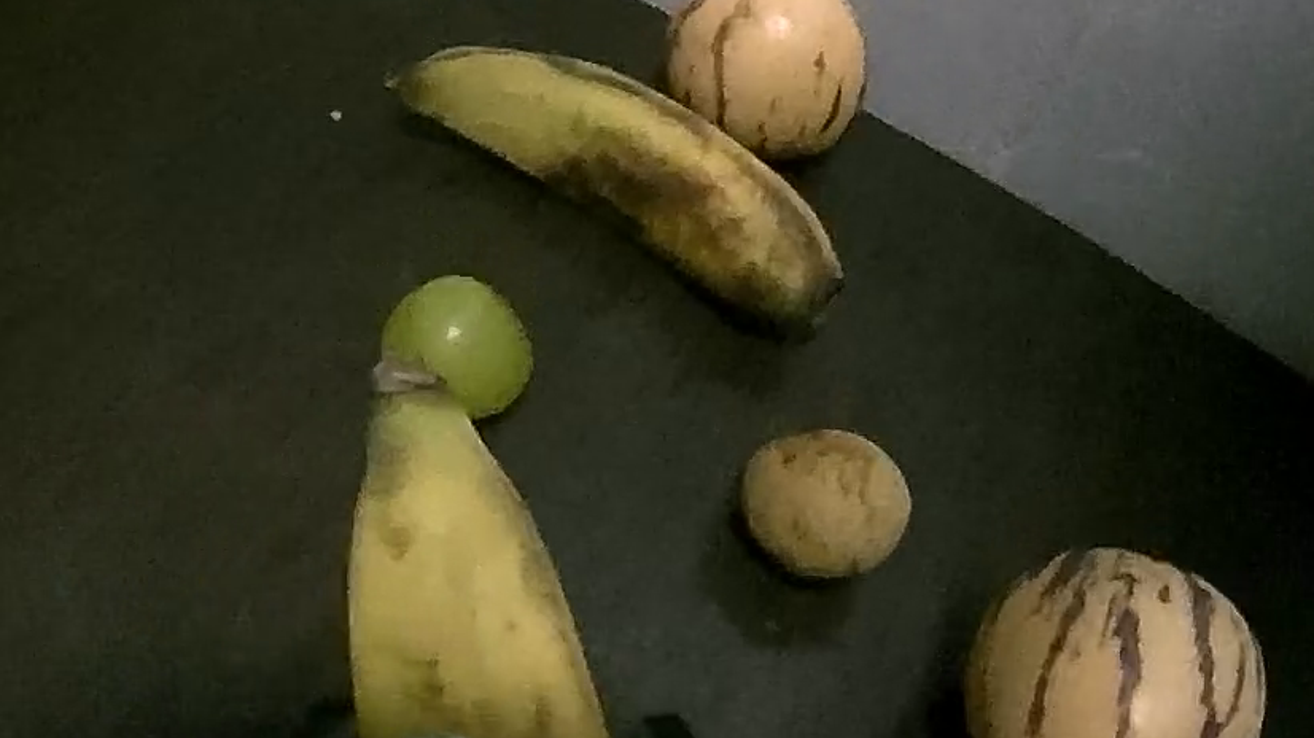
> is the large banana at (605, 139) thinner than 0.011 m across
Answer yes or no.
No.
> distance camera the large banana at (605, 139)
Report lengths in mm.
246 mm.
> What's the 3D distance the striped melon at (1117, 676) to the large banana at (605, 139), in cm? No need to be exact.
15 cm.
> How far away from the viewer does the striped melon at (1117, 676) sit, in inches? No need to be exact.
6 in.
